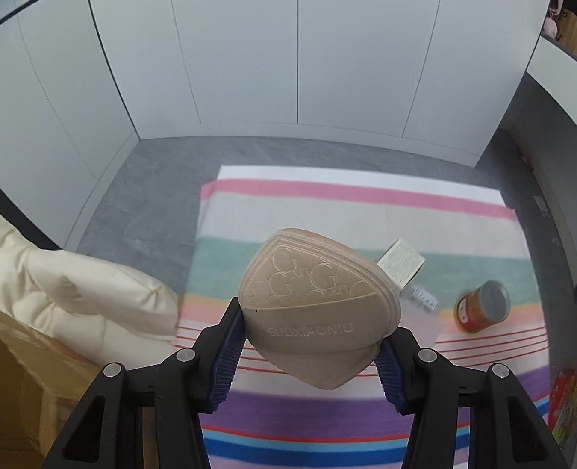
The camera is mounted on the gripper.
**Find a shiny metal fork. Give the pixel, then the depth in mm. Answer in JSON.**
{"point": null, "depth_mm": null}

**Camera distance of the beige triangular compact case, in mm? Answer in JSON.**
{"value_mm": 87}

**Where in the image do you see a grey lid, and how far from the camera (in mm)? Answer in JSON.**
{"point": [484, 306], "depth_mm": 235}

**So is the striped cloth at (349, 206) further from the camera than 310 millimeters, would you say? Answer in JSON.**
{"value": true}

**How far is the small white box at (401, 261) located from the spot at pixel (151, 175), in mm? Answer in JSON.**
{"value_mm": 1159}

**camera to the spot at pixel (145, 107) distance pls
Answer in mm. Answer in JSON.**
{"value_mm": 1067}

